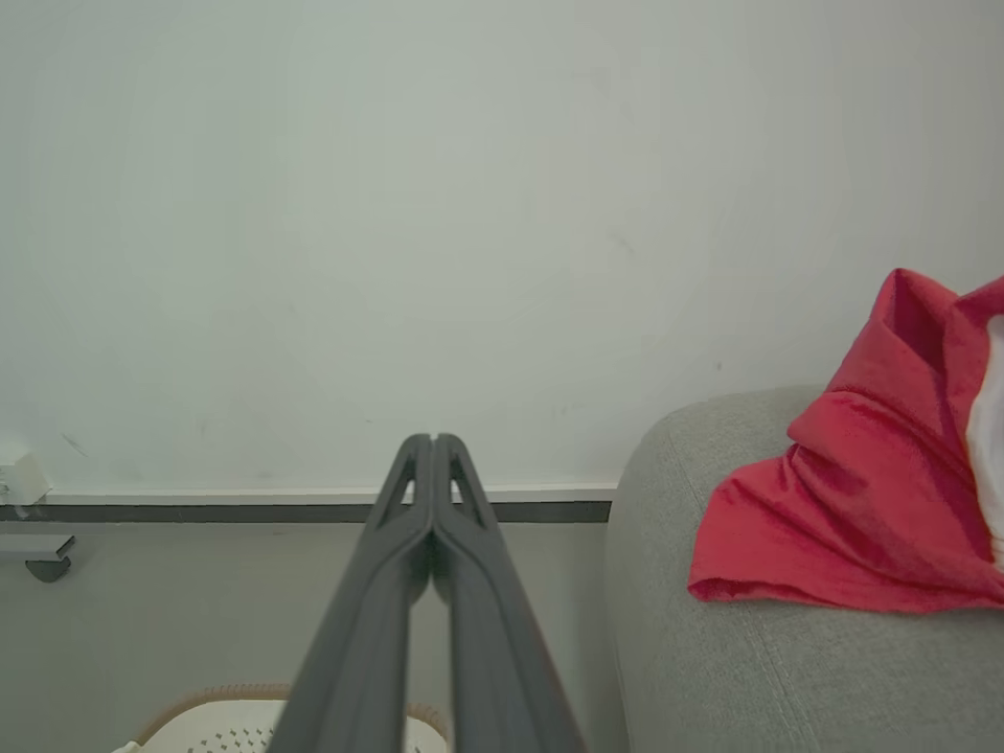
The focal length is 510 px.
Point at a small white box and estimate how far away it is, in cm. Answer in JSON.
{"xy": [9, 469], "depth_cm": 87.1}
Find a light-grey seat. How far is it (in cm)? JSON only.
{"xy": [754, 676], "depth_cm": 24.5}
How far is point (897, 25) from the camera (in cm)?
45.4
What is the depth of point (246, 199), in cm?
63.3
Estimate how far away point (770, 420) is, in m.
0.375
